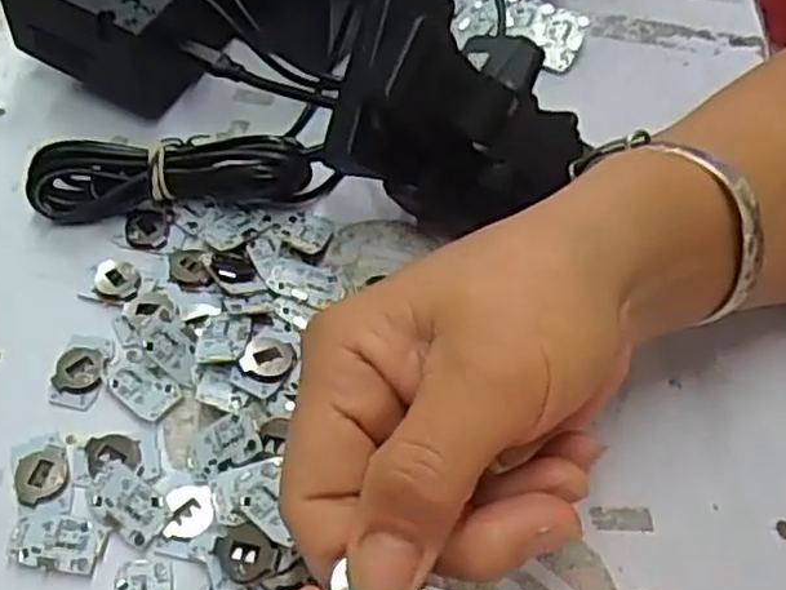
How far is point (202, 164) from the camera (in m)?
0.32
